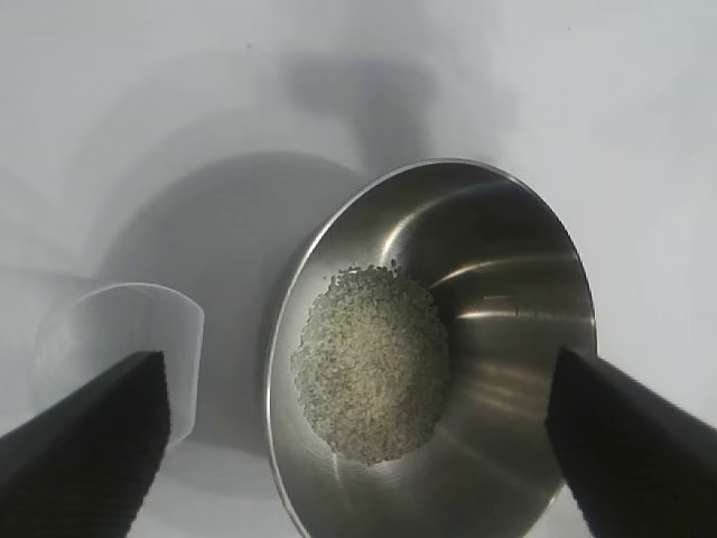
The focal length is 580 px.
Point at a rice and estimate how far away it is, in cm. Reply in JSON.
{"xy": [370, 363], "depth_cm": 34.2}
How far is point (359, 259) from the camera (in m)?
0.345
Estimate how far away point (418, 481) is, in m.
0.331
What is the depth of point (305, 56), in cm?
36.4
